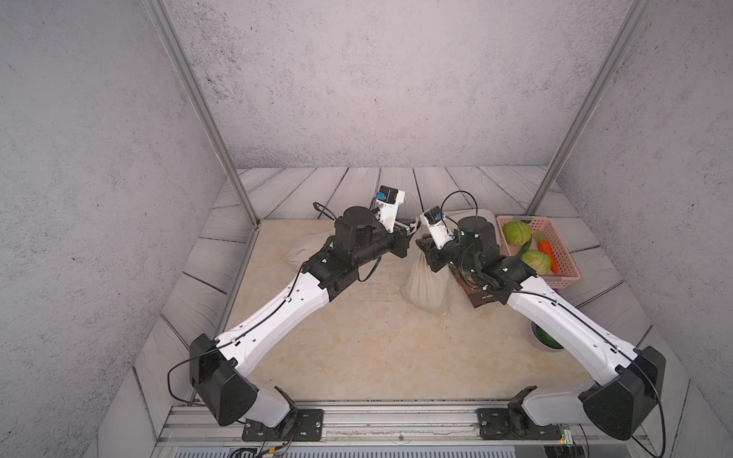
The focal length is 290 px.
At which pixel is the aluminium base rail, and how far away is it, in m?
(339, 426), 0.757 m
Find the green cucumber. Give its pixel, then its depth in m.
(525, 247), 1.117 m
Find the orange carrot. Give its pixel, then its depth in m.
(544, 246), 1.104 m
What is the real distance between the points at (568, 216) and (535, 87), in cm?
45.0
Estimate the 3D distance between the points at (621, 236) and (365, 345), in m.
0.795
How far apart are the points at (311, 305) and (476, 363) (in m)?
0.602
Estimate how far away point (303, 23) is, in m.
0.756
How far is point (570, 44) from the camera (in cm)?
79.0
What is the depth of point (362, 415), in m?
0.773
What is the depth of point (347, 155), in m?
1.044
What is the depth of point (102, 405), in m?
0.579
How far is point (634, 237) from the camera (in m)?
0.758
